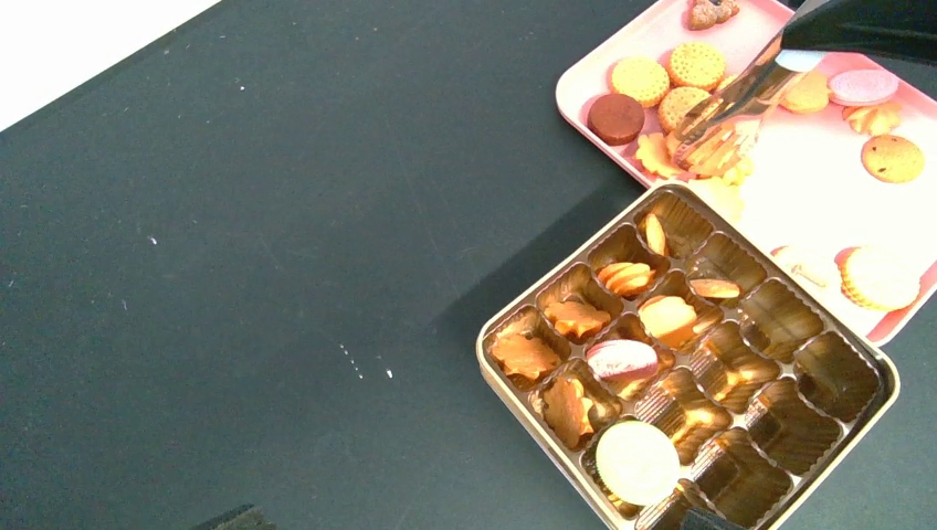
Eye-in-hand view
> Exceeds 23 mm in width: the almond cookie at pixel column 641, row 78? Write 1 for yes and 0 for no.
1
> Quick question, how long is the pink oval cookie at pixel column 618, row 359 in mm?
42
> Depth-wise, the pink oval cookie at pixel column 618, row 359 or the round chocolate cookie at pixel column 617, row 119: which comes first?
pink oval cookie
